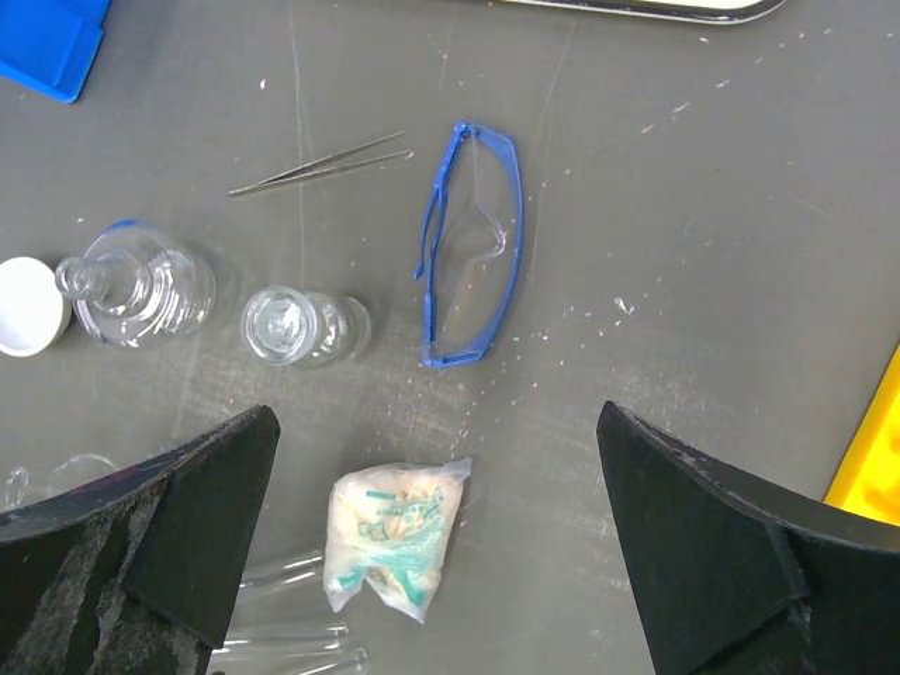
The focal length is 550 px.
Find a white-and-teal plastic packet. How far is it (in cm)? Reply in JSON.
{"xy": [387, 542], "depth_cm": 31.2}
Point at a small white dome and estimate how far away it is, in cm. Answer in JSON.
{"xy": [27, 301], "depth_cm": 36.7}
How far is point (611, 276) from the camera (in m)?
0.33
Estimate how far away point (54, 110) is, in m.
0.39
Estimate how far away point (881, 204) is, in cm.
30.9
